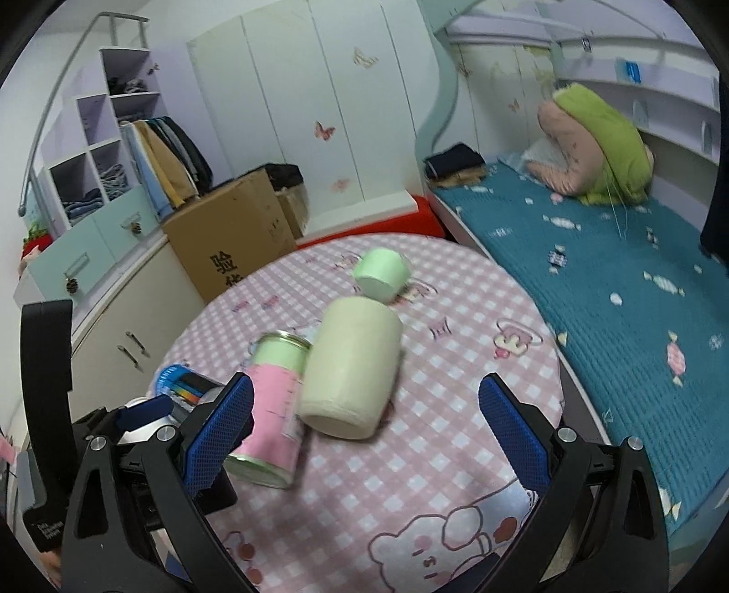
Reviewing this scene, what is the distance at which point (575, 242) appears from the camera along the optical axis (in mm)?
771

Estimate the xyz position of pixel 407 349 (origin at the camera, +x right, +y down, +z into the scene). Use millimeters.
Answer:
(45, 54, 289)

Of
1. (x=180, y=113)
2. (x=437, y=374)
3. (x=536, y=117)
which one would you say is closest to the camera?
(x=437, y=374)

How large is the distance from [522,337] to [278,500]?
0.278m

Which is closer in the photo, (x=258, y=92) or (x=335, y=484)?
(x=335, y=484)

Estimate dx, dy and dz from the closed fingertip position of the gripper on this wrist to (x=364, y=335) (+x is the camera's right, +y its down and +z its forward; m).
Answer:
(0.000, -0.006, 0.096)

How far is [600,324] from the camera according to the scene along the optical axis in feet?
1.653

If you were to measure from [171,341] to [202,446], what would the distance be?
1.147 metres

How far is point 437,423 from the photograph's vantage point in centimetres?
21.5

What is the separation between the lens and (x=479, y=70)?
3.905ft

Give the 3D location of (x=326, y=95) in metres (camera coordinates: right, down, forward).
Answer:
(-0.213, -1.154, 1.305)

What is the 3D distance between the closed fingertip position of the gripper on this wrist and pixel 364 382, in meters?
0.078

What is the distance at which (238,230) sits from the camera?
1018 millimetres

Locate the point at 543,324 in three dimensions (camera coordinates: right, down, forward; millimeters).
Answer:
(191, 29, 253)

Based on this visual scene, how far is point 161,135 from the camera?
3.311 ft

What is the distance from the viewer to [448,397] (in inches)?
9.07

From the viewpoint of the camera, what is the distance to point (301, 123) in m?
1.395

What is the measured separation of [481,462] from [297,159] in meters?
1.722

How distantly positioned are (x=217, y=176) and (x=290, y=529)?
1804 mm

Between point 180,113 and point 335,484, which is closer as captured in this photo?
point 335,484

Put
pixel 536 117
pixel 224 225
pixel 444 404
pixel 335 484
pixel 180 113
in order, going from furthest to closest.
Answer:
1. pixel 536 117
2. pixel 180 113
3. pixel 224 225
4. pixel 444 404
5. pixel 335 484

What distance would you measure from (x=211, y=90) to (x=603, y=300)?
6.909 ft

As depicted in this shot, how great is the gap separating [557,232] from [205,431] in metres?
1.117

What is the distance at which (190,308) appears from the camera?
1.110 meters

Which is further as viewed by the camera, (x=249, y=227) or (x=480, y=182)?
(x=480, y=182)

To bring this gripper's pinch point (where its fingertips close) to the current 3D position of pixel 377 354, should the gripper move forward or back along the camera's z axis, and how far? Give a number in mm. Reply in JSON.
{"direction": "forward", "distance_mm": 92}

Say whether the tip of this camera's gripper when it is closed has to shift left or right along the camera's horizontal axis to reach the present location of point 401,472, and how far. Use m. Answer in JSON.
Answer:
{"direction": "right", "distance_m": 0.028}
